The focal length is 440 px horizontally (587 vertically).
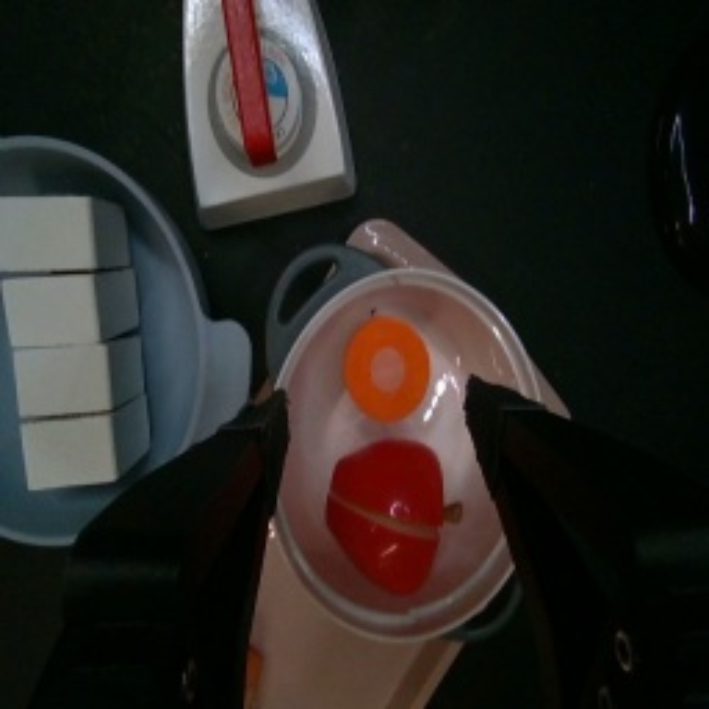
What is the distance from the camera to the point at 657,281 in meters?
0.26

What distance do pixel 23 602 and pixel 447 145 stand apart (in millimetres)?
297

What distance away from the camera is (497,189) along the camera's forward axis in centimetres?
24.8

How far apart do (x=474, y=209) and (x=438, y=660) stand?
188 millimetres

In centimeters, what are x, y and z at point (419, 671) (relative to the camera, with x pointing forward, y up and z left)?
(23.8, -13.2, -3.5)

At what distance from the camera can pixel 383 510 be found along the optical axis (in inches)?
7.42

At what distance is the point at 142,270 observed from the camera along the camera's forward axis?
0.731 ft

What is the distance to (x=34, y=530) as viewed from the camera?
175 millimetres

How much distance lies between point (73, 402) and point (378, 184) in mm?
169

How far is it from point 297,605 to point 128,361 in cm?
13.1

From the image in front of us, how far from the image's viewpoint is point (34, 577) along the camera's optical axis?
23.1 centimetres

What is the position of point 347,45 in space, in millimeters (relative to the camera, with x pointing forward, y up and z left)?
(238, 127, 5)

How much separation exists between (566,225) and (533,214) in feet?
0.07

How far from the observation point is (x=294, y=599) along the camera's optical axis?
0.24 metres

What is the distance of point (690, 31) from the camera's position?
253 mm

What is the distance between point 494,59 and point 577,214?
0.270 ft

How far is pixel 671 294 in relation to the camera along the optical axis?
0.26m

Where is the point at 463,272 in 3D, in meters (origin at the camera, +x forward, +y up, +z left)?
(0.248, 0.034, -0.061)
